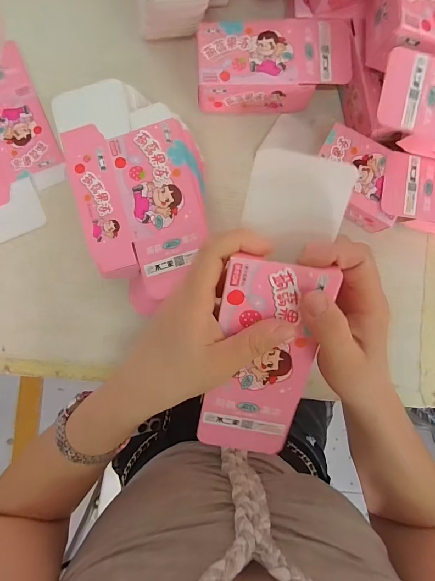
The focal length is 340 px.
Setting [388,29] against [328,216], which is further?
[388,29]

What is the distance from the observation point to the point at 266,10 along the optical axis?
0.418m

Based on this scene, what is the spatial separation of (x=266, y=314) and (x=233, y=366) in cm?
4.0

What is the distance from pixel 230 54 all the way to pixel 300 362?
0.323 meters

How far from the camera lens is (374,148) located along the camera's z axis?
0.352m

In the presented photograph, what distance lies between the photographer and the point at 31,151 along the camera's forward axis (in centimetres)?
39.4

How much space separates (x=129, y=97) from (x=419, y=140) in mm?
280

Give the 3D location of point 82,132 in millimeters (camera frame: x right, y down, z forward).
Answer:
(-132, -154, 329)

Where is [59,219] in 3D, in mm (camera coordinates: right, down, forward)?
(-185, -83, 394)

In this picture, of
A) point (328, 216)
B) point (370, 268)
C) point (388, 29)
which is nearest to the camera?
point (370, 268)

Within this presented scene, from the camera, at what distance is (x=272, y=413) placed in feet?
0.844

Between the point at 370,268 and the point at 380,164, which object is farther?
the point at 380,164

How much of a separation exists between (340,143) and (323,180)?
0.164 meters

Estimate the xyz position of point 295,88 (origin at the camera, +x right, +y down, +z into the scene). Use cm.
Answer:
(8.5, -21.7, 36.4)

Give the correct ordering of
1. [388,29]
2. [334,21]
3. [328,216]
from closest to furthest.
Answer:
[328,216], [388,29], [334,21]

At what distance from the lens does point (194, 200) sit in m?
0.318

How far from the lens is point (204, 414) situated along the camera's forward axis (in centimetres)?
26.1

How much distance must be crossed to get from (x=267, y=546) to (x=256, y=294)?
6.74 inches

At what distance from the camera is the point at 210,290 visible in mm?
207

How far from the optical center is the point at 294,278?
0.209 meters

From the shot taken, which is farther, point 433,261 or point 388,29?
point 433,261

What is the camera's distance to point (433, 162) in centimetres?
35.2

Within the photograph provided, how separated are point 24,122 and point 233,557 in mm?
473
